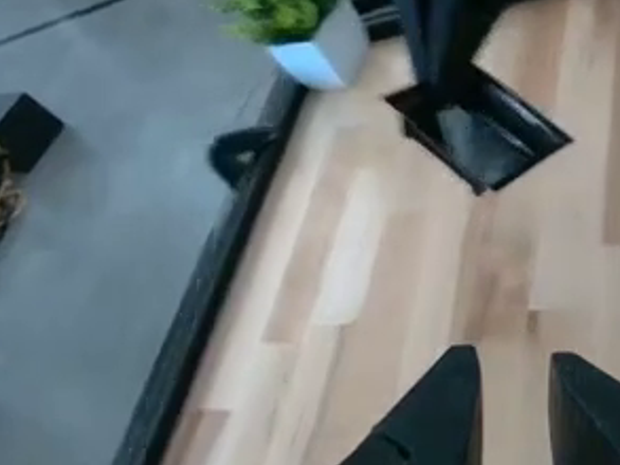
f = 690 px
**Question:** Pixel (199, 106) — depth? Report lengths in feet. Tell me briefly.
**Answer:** That's 9.5 feet.

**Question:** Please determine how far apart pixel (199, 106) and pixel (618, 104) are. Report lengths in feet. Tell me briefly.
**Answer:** About 8.3 feet.

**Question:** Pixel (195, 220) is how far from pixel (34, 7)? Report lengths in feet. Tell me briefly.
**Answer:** 9.7 feet

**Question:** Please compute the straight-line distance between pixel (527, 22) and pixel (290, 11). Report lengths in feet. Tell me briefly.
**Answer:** 0.7 feet

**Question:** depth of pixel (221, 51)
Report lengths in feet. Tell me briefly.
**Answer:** Roughly 10.1 feet from the viewpoint.

